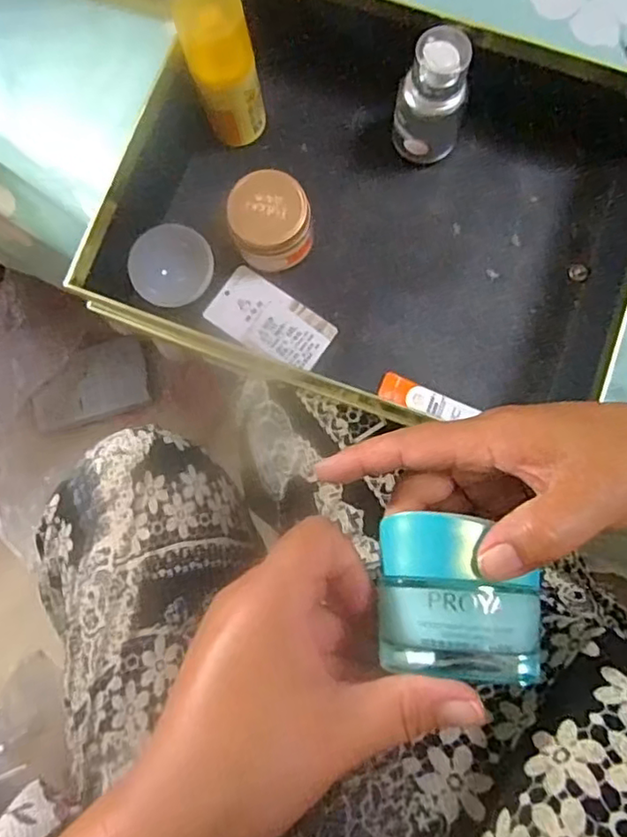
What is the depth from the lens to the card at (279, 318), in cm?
45.3
